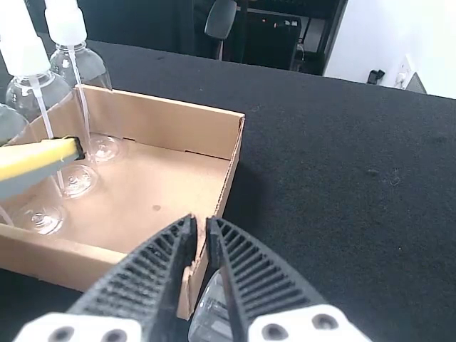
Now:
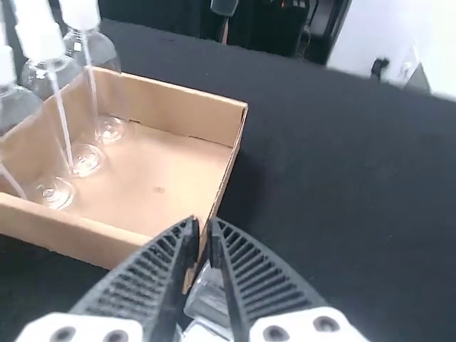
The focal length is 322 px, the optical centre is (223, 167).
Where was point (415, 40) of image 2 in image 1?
[408, 50]
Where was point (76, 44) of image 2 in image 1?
[64, 61]
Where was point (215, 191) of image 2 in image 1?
[214, 204]
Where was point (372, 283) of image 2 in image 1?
[390, 298]
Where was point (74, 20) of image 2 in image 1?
[60, 35]
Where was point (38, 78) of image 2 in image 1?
[22, 96]
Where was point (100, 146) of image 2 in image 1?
[93, 166]
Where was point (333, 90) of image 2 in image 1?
[332, 98]
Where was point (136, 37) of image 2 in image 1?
[129, 57]
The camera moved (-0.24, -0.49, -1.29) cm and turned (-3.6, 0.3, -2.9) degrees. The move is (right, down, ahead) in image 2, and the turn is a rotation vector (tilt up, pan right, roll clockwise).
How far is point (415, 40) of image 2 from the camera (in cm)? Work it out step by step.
Same point in image 1: (408, 50)
Lens distortion: small
Without the rotation = (408, 50) rotated by (3.6, -0.3, 2.9) degrees = (417, 37)
Disparity in y = 37 - 40 = -3 px, too small to triangulate
Depth ≈ 105.7 cm
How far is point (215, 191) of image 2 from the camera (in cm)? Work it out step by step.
Same point in image 1: (214, 204)
Lens distortion: small
Without the rotation = (214, 204) rotated by (3.6, -0.3, 2.9) degrees = (211, 183)
Disparity in y = 183 - 191 = -8 px, too small to triangulate
Depth ≈ 27.1 cm
